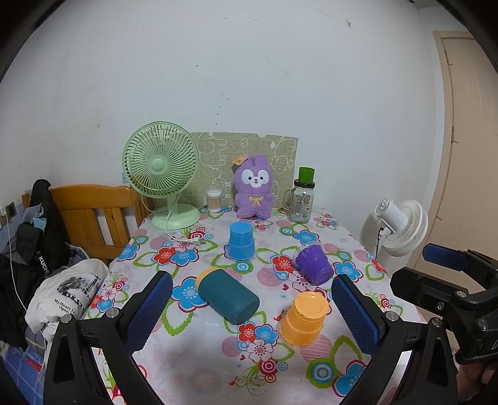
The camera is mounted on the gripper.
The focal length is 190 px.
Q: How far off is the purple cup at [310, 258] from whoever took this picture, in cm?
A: 38.5 centimetres
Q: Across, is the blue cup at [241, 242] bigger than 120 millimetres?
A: No
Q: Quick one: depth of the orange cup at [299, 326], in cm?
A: 23.5 centimetres
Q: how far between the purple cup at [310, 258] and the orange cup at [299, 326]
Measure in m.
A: 0.175 metres
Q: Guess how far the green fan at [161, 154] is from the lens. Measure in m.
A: 0.431 metres
